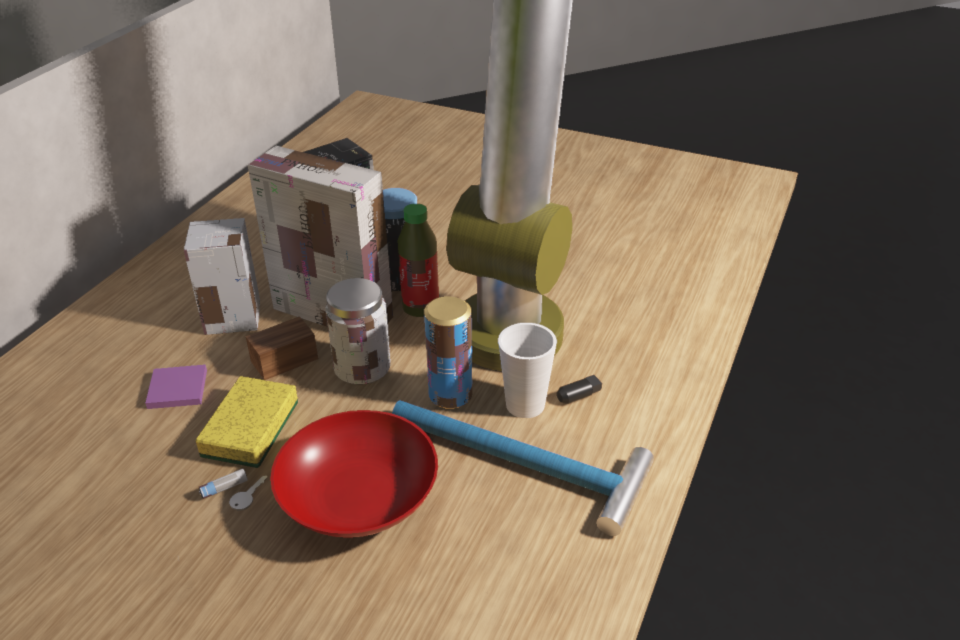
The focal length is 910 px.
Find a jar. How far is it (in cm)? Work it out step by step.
Location: (358, 331)
Opposite edges: (353, 278), (362, 383)
Apparent span = √((362 - 353)² + (383 - 278)²) = 105 px
Actual span ≈ 12.9 cm
Depth = focal length × actual span / apparent span = 910 × 12.9 / 105 = 111.8 cm
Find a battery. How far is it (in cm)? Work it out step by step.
Location: (222, 483)
Opposite edges: (199, 493), (245, 474)
Apparent span = √((245 - 199)² + (493 - 474)²) = 50 px
Actual span ≈ 5.1 cm
Depth = focal length × actual span / apparent span = 910 × 5.1 / 50 = 92.8 cm
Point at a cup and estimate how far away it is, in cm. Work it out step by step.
Location: (526, 371)
Opposite edges: (527, 323), (527, 417)
Apparent span = 417 - 323 = 94 px
Actual span ≈ 11.1 cm
Depth = focal length × actual span / apparent span = 910 × 11.1 / 94 = 107.5 cm
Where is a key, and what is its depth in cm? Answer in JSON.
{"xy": [245, 497], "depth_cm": 98.1}
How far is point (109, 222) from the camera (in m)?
1.363
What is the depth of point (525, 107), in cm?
98.4
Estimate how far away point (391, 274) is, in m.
1.260
